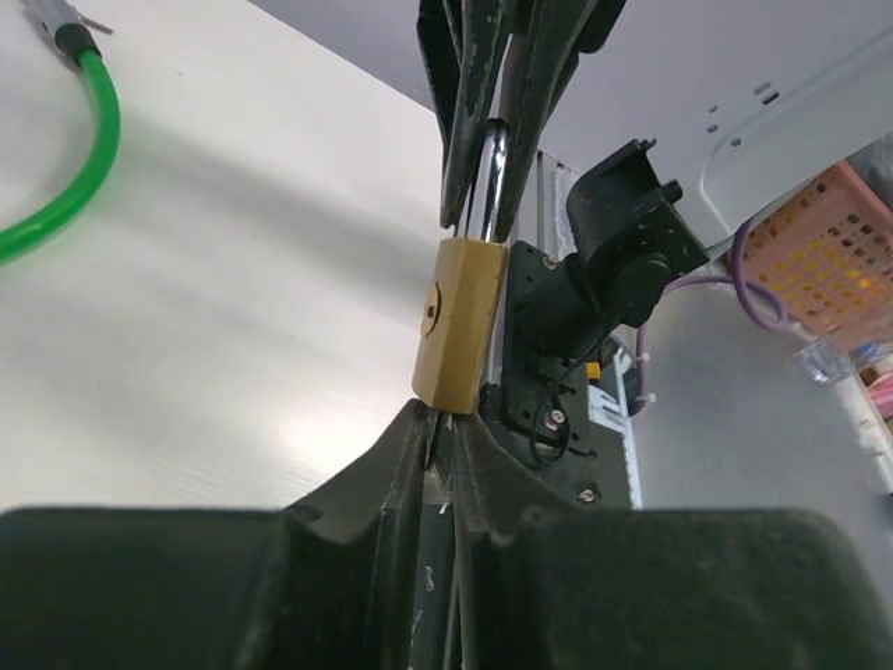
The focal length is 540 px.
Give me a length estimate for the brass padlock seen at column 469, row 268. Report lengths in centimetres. About 3.9 centimeters
